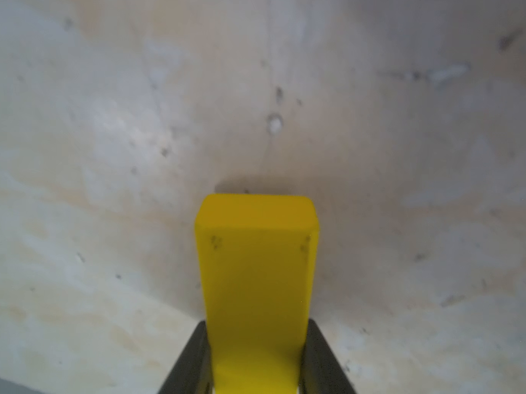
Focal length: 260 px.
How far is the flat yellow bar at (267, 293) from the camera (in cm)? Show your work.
True size ≈ 2.9 cm
Opposite edges: (202, 293), (311, 293)
Size in pixels = 311 − 202 = 109 px
Depth = focal length × true size ÷ size in pixels = 260 × 2.9 ÷ 109 = 6.9 cm
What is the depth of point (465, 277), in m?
0.086
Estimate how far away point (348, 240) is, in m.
0.079
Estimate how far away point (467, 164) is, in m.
0.069
